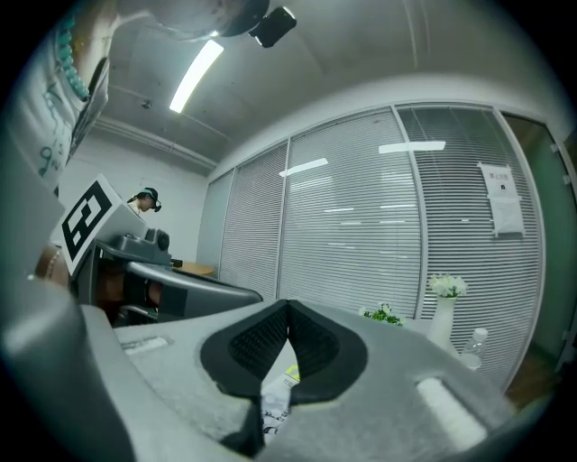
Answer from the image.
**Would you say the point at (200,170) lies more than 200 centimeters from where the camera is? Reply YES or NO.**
YES.

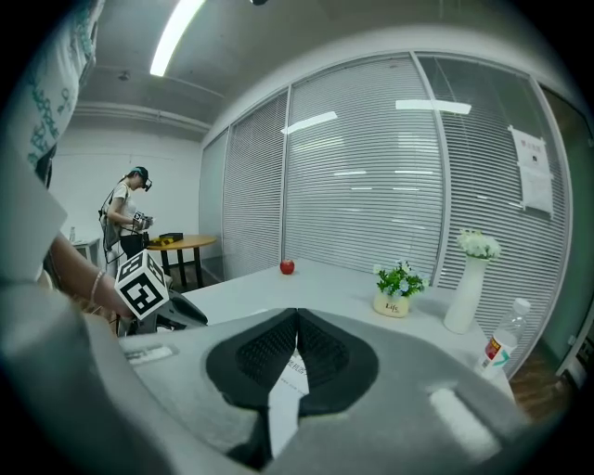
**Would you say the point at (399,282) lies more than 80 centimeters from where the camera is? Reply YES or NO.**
NO.

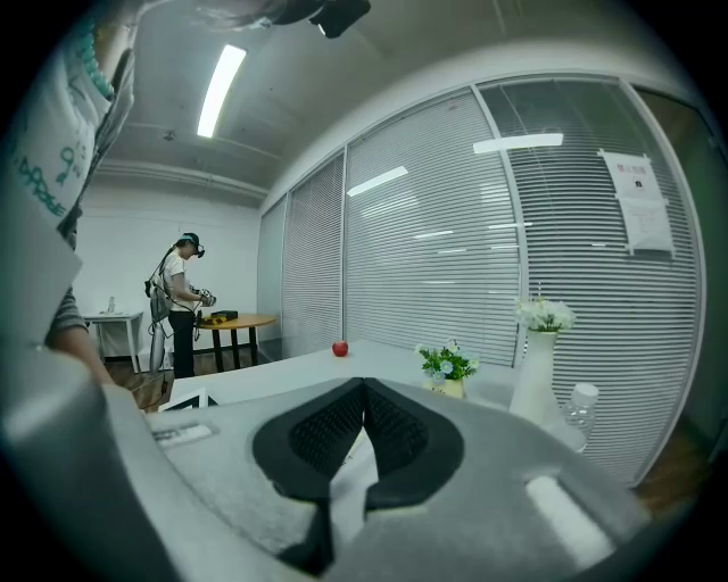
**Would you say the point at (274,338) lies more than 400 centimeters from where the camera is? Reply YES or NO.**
NO.

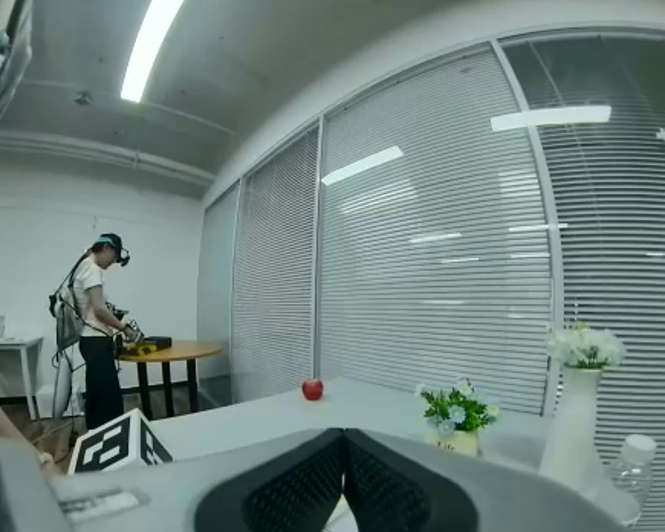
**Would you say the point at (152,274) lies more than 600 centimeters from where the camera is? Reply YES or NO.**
NO.

